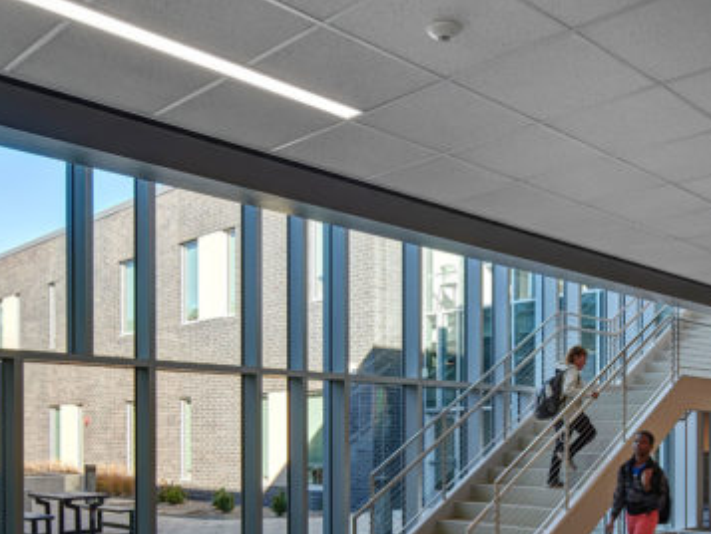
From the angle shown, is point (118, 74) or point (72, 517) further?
point (72, 517)

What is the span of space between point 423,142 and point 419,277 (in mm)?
4934

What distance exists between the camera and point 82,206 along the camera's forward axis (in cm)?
763

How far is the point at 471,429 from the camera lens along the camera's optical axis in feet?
34.5

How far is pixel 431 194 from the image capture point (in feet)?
20.8

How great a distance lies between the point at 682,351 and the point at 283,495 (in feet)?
20.7

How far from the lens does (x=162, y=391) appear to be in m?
8.02

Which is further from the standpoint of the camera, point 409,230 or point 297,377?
point 297,377

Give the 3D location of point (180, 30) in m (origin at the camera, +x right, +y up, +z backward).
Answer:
(-0.71, 0.98, -3.91)

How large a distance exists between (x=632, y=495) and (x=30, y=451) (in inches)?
189

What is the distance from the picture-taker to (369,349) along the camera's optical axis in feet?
31.4

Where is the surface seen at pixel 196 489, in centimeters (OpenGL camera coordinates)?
(-136, -193, -814)

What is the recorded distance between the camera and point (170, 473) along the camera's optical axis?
7.88 metres

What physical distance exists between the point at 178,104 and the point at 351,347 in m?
4.84

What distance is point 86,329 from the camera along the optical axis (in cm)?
746

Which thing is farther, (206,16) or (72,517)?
(72,517)

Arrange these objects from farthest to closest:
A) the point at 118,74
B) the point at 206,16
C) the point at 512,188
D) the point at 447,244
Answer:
the point at 447,244, the point at 512,188, the point at 118,74, the point at 206,16

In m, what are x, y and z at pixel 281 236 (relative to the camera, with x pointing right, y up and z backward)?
(-0.68, 0.30, -8.92)

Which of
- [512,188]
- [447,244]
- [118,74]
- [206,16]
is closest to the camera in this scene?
[206,16]

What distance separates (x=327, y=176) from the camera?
601 centimetres

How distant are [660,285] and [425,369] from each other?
2751 mm

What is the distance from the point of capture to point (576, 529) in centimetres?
809

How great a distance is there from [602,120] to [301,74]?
1.61 meters
